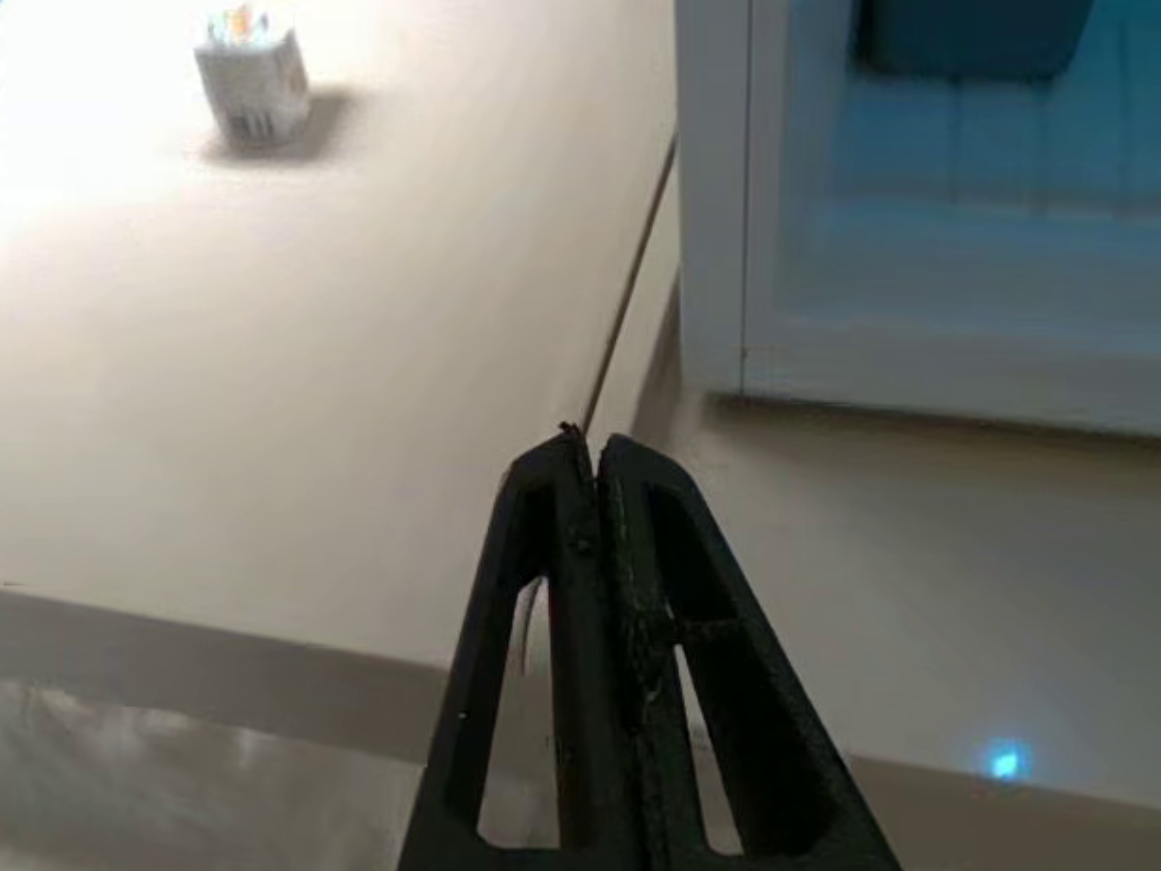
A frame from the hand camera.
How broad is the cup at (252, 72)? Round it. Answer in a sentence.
That'd be about 5 centimeters.
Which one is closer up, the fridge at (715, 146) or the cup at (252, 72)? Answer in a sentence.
The fridge is in front.
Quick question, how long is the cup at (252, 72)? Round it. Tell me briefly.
Around 7 centimeters long.
